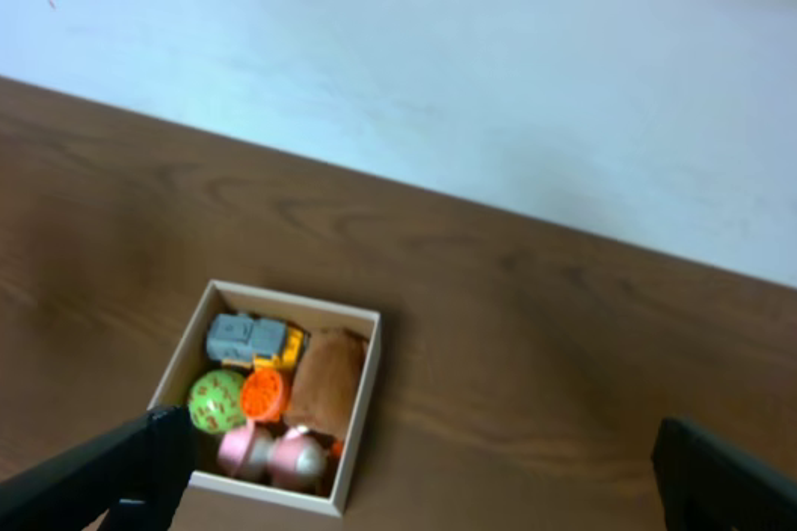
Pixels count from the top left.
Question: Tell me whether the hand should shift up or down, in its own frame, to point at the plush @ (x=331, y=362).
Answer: Down.

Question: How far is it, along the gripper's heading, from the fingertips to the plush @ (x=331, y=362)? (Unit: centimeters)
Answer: Approx. 34.2cm.

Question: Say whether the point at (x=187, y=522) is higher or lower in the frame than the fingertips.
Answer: Lower.

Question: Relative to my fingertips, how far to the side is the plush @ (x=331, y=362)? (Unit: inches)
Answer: Left 3.6in.

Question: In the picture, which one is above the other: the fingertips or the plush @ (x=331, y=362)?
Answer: The plush @ (x=331, y=362).

